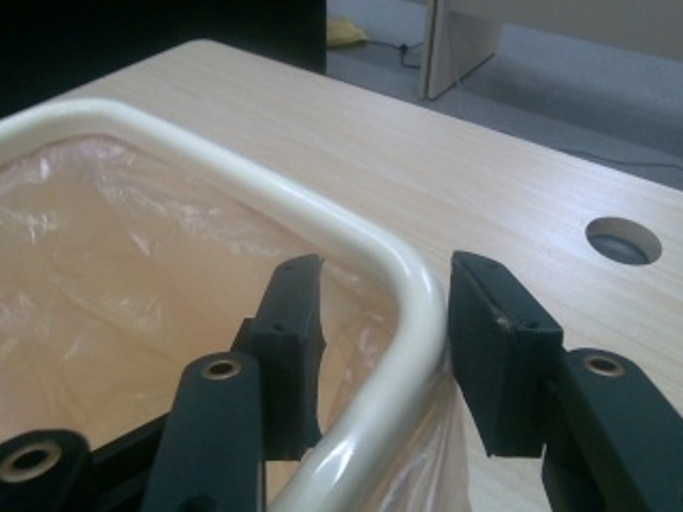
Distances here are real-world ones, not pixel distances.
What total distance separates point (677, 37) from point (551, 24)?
0.33 metres

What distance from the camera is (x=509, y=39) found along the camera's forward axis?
2.19 m

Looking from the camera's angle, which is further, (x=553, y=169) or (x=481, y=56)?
(x=481, y=56)

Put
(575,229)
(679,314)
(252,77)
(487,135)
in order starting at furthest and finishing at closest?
(252,77) > (487,135) > (575,229) > (679,314)

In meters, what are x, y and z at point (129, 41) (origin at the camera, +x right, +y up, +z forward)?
(-0.457, 0.462, 0.995)

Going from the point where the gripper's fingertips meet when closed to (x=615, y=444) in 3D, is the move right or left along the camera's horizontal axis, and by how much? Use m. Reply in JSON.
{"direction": "right", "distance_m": 0.021}

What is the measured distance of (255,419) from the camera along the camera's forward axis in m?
0.06

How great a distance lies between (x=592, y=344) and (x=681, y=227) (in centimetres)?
14.3

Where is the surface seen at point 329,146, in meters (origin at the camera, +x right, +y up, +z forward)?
(-0.011, 0.099, 0.418)

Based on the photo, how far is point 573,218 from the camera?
34.5 centimetres

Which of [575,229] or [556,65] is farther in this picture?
[556,65]

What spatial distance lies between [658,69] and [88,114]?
2.42m

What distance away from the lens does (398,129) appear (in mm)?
437

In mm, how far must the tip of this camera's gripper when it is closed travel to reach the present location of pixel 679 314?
262

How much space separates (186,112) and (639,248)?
41.9cm

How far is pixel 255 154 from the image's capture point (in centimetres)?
41.1

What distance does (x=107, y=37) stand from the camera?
0.95 m

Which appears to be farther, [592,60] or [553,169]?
[592,60]

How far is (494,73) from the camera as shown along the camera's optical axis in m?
1.96

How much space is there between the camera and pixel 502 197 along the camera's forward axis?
1.193 ft

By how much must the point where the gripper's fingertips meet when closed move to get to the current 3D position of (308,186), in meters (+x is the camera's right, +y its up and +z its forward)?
(-0.036, 0.063, 0.265)

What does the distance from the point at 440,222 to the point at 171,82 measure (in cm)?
35.5

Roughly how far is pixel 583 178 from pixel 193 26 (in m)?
1.04

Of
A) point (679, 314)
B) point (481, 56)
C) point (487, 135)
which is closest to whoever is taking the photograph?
point (679, 314)

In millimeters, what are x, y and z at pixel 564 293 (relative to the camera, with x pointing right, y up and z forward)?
(143, -24, 296)

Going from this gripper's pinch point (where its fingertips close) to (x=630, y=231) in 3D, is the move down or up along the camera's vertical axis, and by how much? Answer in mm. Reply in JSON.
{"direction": "up", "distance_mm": 25}

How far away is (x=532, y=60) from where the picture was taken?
204.1 centimetres
